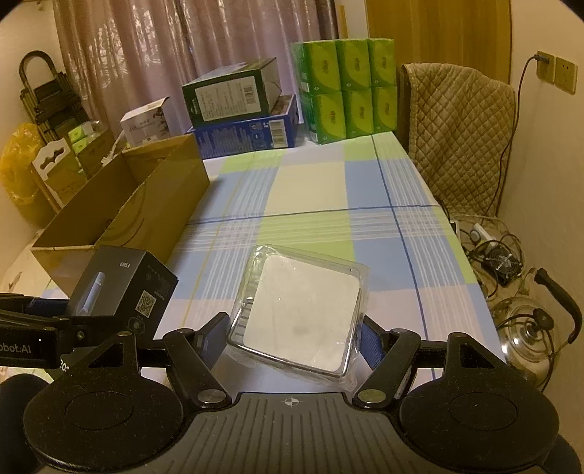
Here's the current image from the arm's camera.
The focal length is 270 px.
(1) Camera distance of the plastic-wrapped white pack at <302, 313> in inches?
Solution: 5.1
(2) What's the distance to the worktop at <310, 190> from the camera position in inches?
Solution: 20.0
(3) Which is further into the scene, the spot at pixel <360, 225> or the open brown cardboard box at <120, 218>?
Solution: spot at pixel <360, 225>
(4) What's the range from the camera to the spot at pixel <98, 270> in inches?
Solution: 7.3
